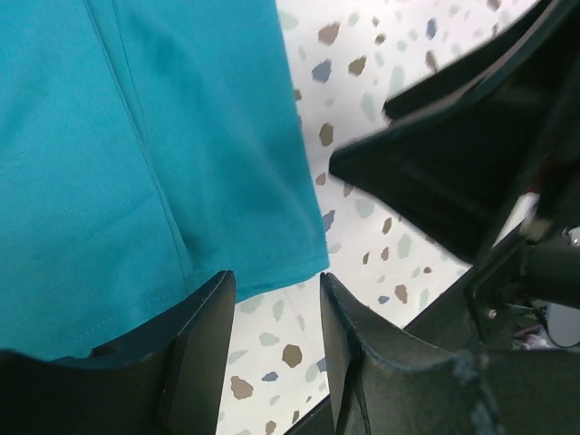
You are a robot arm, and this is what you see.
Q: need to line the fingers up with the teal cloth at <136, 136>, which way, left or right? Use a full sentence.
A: In this image, the teal cloth at <136, 136> sits on the gripper's left.
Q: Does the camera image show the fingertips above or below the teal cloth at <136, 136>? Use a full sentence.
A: The fingertips appear below the teal cloth at <136, 136> in the camera image.
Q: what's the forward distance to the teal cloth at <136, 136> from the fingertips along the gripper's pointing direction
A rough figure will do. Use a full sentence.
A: Measured along the approach axis, the fingertips are short of the teal cloth at <136, 136> by 7 cm.
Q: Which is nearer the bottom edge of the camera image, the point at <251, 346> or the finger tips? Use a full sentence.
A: The point at <251, 346> is closer to the bottom edge than the finger tips.
